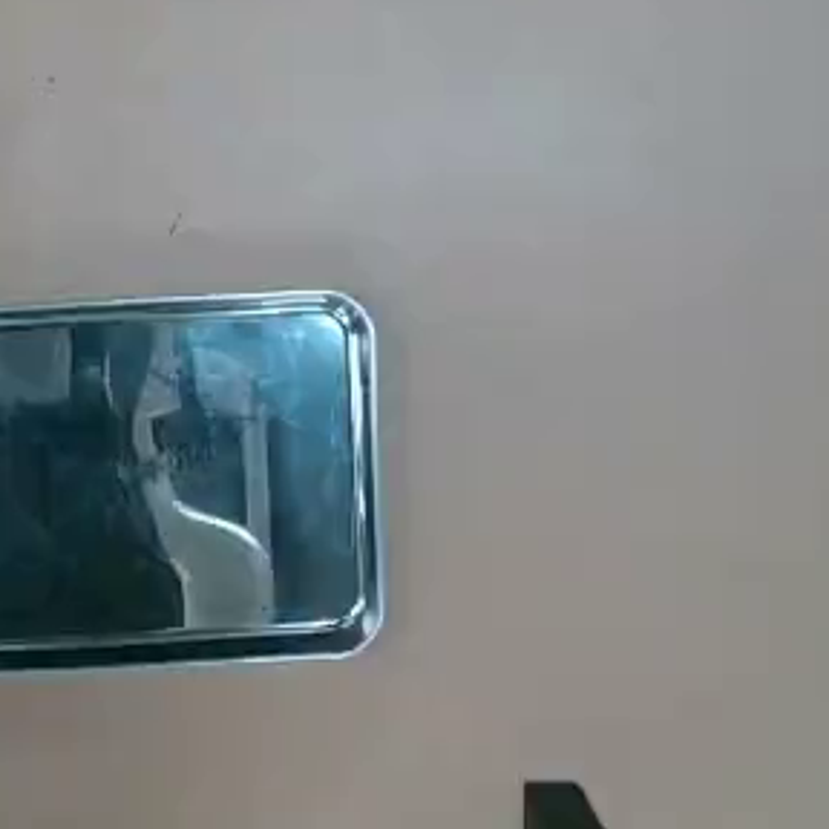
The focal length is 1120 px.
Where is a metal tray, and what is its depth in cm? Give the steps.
Pixel: (136, 482)
Edges: (124, 303), (142, 663)
Span in the image = sqrt((142 - 124)^2 + (663 - 303)^2) = 360 px
Physical span ≈ 20.3 cm
Distance = focal length * physical span / span in the image = 1120 * 20.3 / 360 = 63.2 cm
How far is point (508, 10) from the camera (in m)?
0.593
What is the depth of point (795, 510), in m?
0.633
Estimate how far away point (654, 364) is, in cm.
62.0
